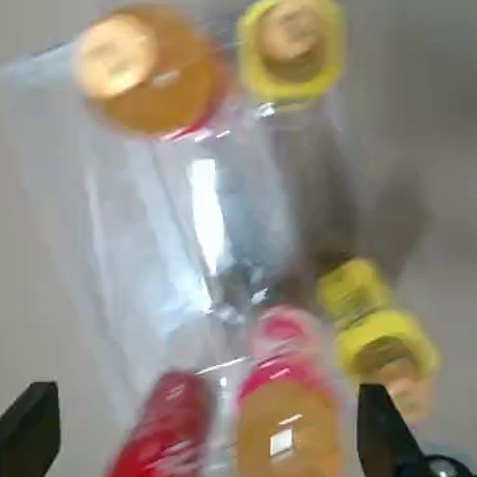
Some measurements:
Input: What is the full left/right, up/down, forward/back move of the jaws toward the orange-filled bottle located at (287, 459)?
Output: 32mm to the right, then 86mm down, then 103mm forward
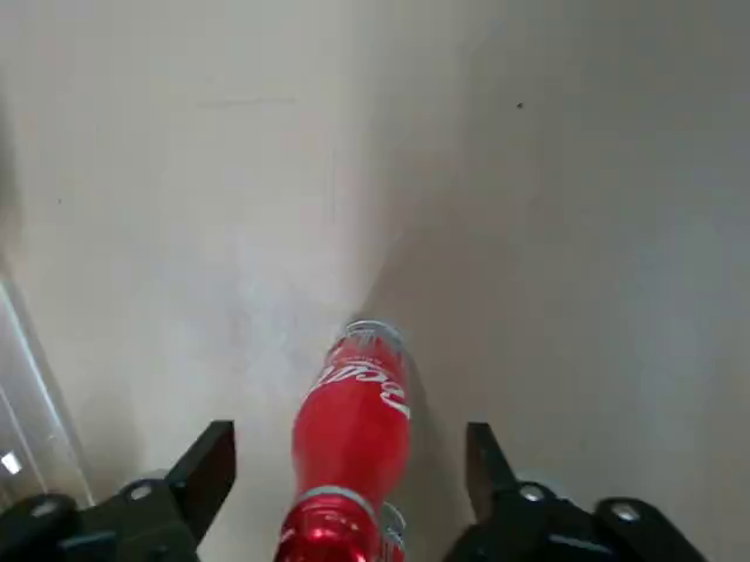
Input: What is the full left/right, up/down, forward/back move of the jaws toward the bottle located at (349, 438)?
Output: 2mm to the left, then 4mm down, then 5mm forward
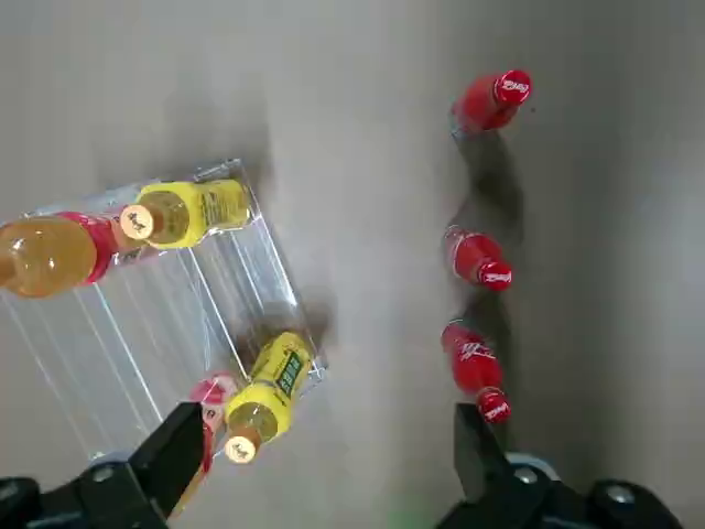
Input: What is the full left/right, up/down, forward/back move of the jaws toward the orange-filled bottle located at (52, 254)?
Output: 227mm to the left, then 42mm up, then 172mm forward
